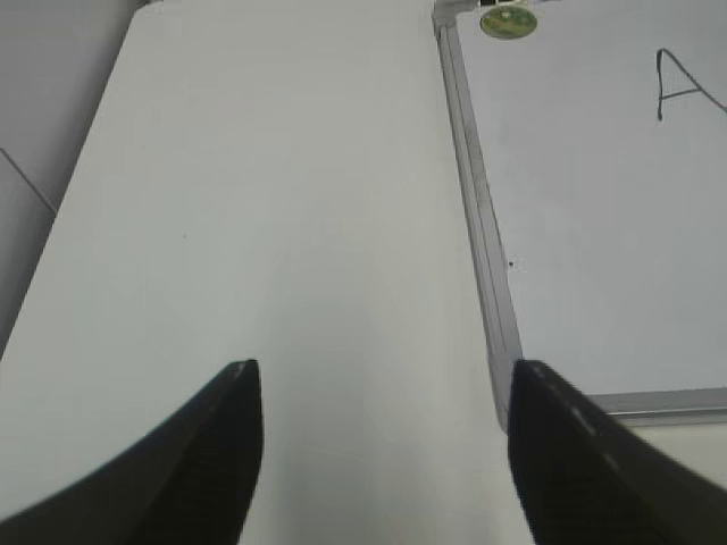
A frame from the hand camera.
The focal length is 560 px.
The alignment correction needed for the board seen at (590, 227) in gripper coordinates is 153 millimeters to the right and 46 millimeters down.
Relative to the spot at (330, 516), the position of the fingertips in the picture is higher.
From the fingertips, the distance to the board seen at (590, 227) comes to 317 millimeters.
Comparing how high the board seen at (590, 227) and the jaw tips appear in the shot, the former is higher.
